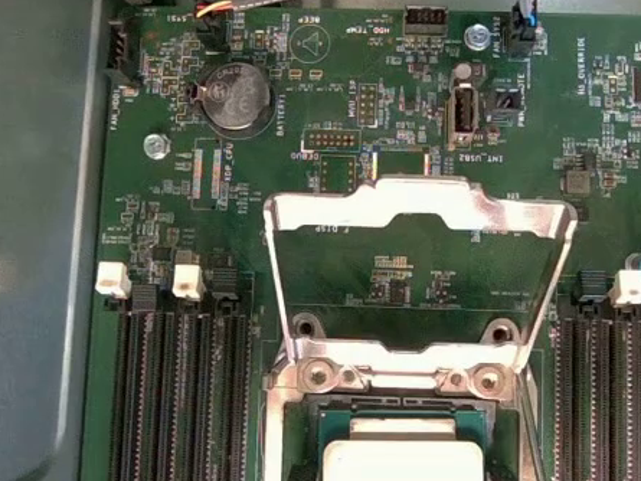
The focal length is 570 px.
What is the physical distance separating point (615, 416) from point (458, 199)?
89 millimetres

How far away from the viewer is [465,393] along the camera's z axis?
0.152 m

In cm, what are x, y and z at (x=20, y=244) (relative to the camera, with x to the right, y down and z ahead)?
(-7.2, 0.1, 14.2)

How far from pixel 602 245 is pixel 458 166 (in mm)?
47

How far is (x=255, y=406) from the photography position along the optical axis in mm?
162

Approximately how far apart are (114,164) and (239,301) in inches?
2.28

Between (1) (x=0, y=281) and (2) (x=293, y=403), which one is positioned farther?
(2) (x=293, y=403)

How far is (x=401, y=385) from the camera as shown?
0.154 metres

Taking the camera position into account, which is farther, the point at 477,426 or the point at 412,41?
the point at 412,41

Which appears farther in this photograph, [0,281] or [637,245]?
[637,245]

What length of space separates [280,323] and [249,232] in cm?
2.8

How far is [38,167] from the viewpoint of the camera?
148 millimetres

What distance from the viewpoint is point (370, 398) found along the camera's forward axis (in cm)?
15.4

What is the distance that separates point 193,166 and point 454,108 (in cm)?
7.8

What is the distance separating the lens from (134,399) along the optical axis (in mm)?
164

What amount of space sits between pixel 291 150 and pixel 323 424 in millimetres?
78

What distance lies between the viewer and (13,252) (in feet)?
0.457

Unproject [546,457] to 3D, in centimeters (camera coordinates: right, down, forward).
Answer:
(6.2, 6.0, 15.2)

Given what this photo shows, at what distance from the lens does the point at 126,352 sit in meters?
0.166

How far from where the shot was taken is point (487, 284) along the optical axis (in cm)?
16.0

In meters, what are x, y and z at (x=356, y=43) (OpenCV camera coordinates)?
(0.011, -0.059, 0.171)
